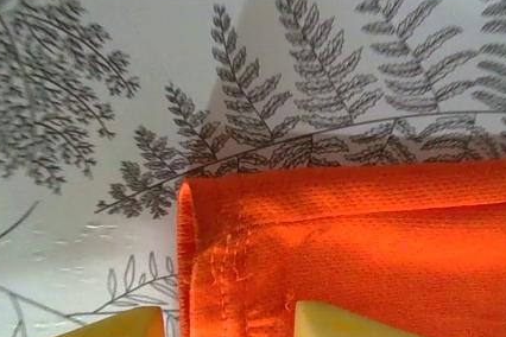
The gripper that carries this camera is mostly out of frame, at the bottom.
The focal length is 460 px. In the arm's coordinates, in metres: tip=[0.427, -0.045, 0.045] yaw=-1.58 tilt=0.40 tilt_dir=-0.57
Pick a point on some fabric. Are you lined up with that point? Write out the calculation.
Fabric: pixel (467, 255)
Going straight down, the gripper lands at: (215, 298)
Gap right in the picture ≈ 0.073 m
Gap up in the picture ≈ 0.002 m
Picture right, in the arm's axes = (cos(yaw), sin(yaw)) = (cos(-1.58), sin(-1.58)) = (-0.009, -1.000)
Picture up, in the arm's axes = (-sin(yaw), cos(yaw)) = (1.000, -0.009)
Move = gap right × picture right + gap up × picture up = 0.073 × (-0.009, -1.000) + 0.002 × (1.000, -0.009) = (0.001, -0.073) m
New position = tip + move = (0.427, -0.045) + (0.001, -0.073) = (0.428, -0.118) m
Length of the move = √(0.001² + (-0.073)²) = 0.073 m
Lined up (within 0.02 m)? 0.073 ≥ 0.02, so no
